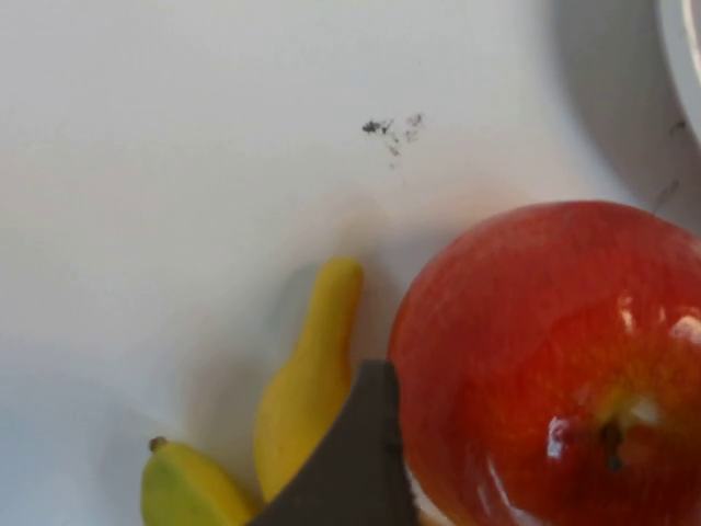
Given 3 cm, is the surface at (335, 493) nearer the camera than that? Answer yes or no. no
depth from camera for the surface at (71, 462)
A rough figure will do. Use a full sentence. From the viewpoint of this photo, the surface at (71, 462) is 22 cm away.
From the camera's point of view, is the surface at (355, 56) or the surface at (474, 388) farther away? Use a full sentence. Between the surface at (474, 388) and the surface at (355, 56), the object deeper in the scene is the surface at (355, 56).
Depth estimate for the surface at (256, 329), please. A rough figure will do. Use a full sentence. Seen from the camera, the surface at (256, 329) lies at a depth of 20 cm.
